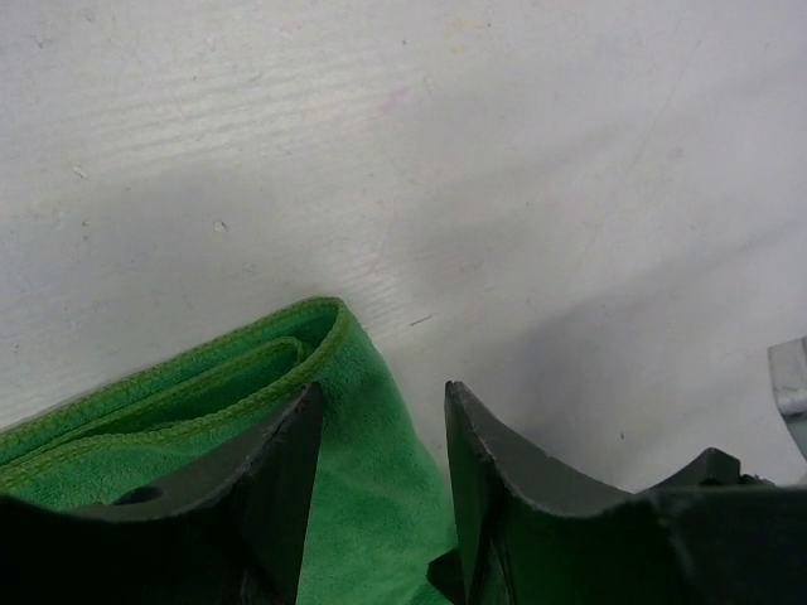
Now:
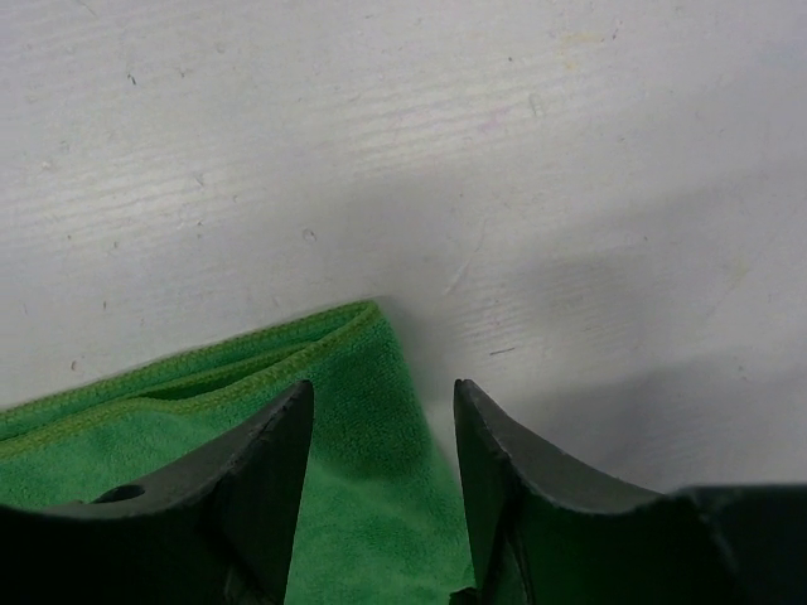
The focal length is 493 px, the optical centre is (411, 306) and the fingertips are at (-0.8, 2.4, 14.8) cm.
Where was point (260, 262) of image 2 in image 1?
[166, 261]
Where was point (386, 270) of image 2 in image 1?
[305, 255]
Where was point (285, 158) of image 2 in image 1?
[184, 143]
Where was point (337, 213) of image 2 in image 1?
[248, 200]
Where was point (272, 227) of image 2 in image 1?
[177, 220]
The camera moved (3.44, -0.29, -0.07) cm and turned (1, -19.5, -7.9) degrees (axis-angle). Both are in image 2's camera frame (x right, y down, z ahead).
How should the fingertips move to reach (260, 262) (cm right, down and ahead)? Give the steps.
In image 1: (166, 261)
Lens distortion: small
With the camera's turn undone = (166, 261) rotated by (-1, 19.5, 7.9) degrees = (358, 255)
Shift in x = 358 - 260 = 98 px
Pixels from centre = 358 - 411 = -53 px
Depth = (focal length · move right - pixels from centre · move ahead) / shift = (493 · 3.44 - (-53) · (-0.07)) / 98 = (1695.92 - 3.71) / 98 = 1692.21 / 98 = 17.3 cm
Right of the camera = (x - centre x) · depth / focal length = (260 - 411) · 17.3 / 493 = -5.3 cm
Down from the camera = (y - centre y) · depth / focal length = (262 - 306) · 17.3 / 493 = -1.5 cm
Offset = (right, down, depth) - fingertips = (-5.3, -1.5, 17.3) - (-0.8, 2.4, 14.8) = (-4.5, -3.9, 2.5) cm
Between the fingers? no
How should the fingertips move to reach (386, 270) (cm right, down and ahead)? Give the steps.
In image 1: (305, 255)
Lens distortion: small
With the camera's turn undone = (305, 255) rotated by (-1, 19.5, 7.9) degrees = (482, 262)
Shift in x = 482 - 386 = 96 px
Pixels from centre = 482 - 411 = 71 px
Depth = (focal length · move right - pixels from centre · move ahead) / shift = (493 · 3.44 - 71 · (-0.07)) / 96 = (1695.92 - (-4.97)) / 96 = 1700.89 / 96 = 17.7 cm
Right of the camera = (x - centre x) · depth / focal length = (386 - 411) · 17.7 / 493 = -0.9 cm
Down from the camera = (y - centre y) · depth / focal length = (270 - 306) · 17.7 / 493 = -1.3 cm
Offset = (right, down, depth) - fingertips = (-0.9, -1.3, 17.7) - (-0.8, 2.4, 14.8) = (-0.1, -3.7, 2.9) cm
Between the fingers? no
